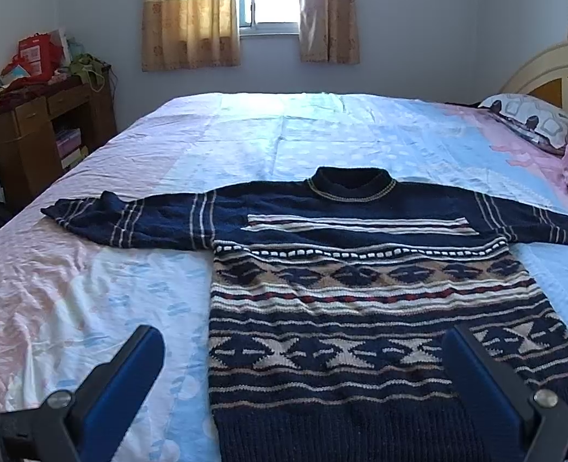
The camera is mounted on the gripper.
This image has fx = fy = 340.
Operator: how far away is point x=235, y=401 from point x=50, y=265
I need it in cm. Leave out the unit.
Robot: 37.7
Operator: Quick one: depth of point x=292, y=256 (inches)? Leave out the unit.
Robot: 18.1
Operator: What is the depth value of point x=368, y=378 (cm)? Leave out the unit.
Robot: 28.3
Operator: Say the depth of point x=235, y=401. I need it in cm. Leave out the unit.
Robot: 26.9
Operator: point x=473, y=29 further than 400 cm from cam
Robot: No.
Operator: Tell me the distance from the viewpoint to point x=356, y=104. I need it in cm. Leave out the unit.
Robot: 128.4
